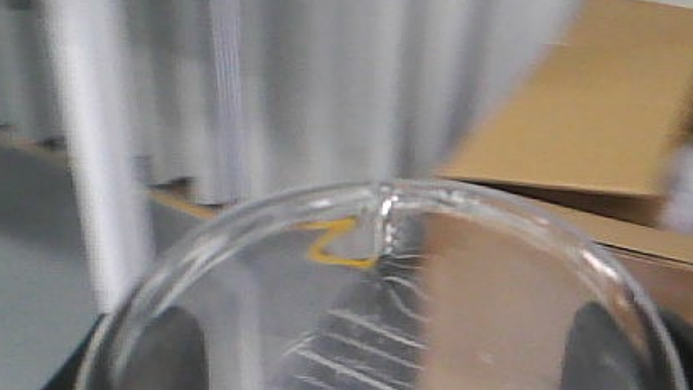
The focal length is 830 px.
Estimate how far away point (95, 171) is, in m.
1.28
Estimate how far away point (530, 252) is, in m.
0.11
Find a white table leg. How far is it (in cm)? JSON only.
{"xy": [103, 95], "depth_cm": 123.1}
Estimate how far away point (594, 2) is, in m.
1.34
